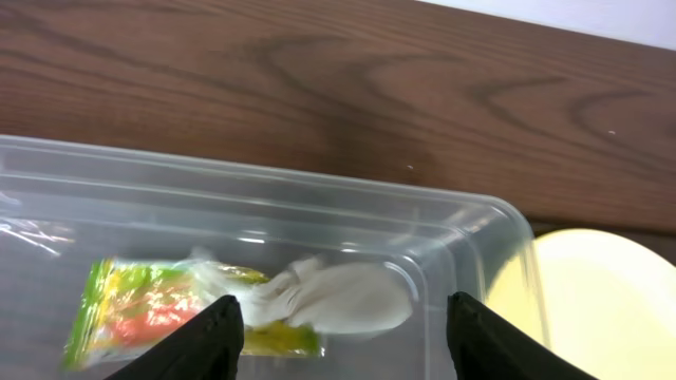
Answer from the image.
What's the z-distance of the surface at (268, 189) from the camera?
155 mm
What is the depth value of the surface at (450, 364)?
214 mm
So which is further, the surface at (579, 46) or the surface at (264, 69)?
The surface at (579, 46)
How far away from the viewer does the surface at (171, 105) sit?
254 mm
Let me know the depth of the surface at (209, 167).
144 mm
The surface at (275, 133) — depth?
257 mm
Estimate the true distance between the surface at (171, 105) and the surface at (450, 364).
264 mm
